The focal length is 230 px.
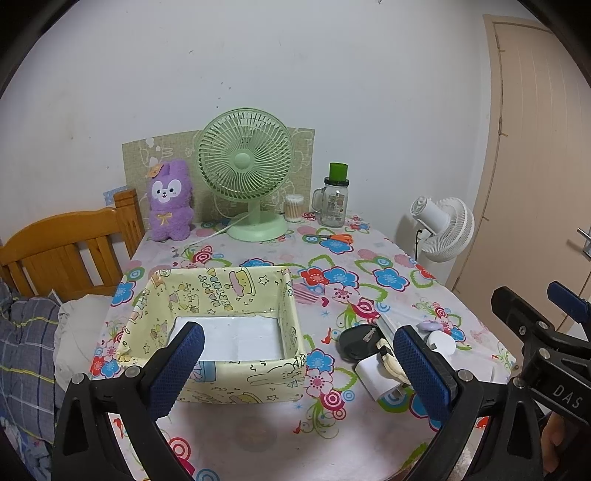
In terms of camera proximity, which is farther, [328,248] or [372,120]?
[372,120]

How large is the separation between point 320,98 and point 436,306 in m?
0.647

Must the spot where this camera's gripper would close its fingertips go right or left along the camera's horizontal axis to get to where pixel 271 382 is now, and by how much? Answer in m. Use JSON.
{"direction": "left", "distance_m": 0.025}

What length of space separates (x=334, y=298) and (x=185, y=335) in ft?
1.099

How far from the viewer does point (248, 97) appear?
514 millimetres

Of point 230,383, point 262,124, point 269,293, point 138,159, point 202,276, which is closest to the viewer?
point 230,383

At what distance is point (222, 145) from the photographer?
406 millimetres

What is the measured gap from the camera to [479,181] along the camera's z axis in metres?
0.966

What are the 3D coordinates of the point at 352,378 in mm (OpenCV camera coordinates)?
(73, 158, 266)

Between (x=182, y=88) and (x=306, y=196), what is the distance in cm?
53.0

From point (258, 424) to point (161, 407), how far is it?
0.201 metres

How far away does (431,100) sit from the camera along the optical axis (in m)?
0.646

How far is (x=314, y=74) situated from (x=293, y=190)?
1.296 ft

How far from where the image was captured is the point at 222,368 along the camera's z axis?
0.173 metres

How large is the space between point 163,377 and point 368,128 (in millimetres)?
829

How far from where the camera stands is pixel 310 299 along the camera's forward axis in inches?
15.56

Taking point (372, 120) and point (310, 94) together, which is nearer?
point (310, 94)

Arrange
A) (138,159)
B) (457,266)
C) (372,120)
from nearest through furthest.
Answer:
(138,159) < (372,120) < (457,266)

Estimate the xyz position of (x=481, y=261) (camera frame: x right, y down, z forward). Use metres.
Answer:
(1.086, 0.017, 1.019)

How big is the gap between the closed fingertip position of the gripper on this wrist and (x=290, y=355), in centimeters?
12.4

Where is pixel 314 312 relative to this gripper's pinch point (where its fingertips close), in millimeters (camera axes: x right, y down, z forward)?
(29, 53, 239)

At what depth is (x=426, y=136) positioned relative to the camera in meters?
0.735

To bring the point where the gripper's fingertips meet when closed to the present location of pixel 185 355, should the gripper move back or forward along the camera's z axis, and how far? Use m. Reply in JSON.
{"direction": "back", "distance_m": 0.046}

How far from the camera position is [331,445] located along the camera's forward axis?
7.37 inches

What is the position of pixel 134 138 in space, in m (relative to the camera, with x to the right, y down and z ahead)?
(-0.467, -0.343, 0.458)

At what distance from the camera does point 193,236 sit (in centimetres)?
58.0

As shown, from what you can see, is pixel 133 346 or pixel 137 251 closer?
pixel 133 346
